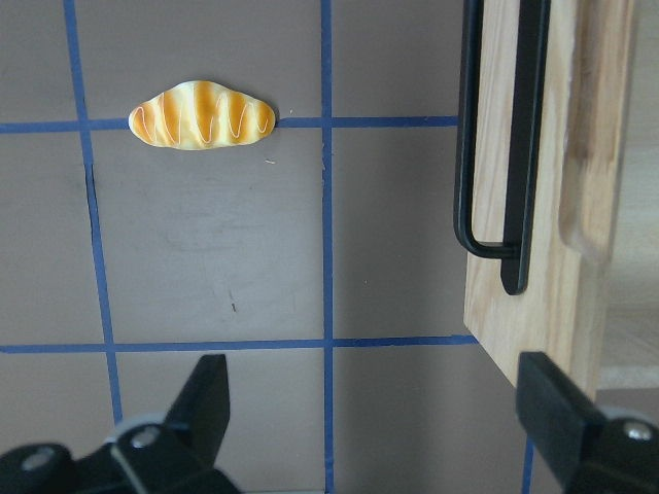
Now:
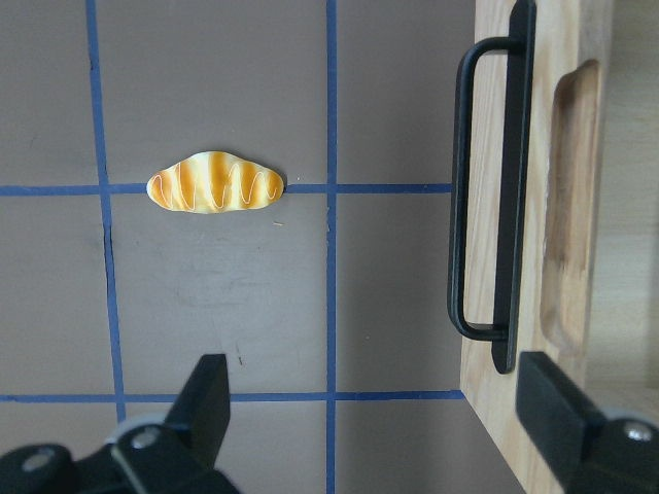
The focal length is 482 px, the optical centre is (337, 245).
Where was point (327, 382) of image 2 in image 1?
[325, 328]
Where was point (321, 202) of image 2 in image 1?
[316, 137]
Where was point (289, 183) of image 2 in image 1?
[281, 117]
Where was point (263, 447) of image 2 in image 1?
[259, 395]
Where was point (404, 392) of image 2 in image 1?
[404, 338]
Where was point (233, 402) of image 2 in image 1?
[227, 350]
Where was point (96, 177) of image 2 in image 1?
[74, 112]
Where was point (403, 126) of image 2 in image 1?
[402, 52]
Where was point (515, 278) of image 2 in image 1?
[529, 185]
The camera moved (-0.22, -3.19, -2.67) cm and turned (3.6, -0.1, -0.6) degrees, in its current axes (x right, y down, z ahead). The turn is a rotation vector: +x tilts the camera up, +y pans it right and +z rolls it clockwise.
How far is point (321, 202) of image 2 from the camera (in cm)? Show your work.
Same point in image 1: (316, 137)
Lens distortion: small
Without the rotation = (316, 137) rotated by (-3.6, 0.1, 0.6) degrees = (318, 168)
Disparity in y = 168 - 202 = -34 px
Pixels from centre = 168 - 245 = -77 px
Depth = (focal length · move down - pixels from centre · move ahead) / disparity = (482 · (-3.19) - (-77) · (-2.67)) / (-34) = (-1537.58 - 205.59) / (-34) = -1743.17 / (-34) = 51.3 cm
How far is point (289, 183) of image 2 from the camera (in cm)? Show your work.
Same point in image 1: (281, 117)
Lens distortion: small
Without the rotation = (281, 117) rotated by (-3.6, 0.1, 0.6) degrees = (284, 148)
Disparity in y = 148 - 183 = -35 px
Pixels from centre = 148 - 245 = -97 px
Depth = (focal length · move down - pixels from centre · move ahead) / disparity = (482 · (-3.19) - (-97) · (-2.67)) / (-35) = (-1537.58 - 258.99) / (-35) = -1796.57 / (-35) = 51.3 cm
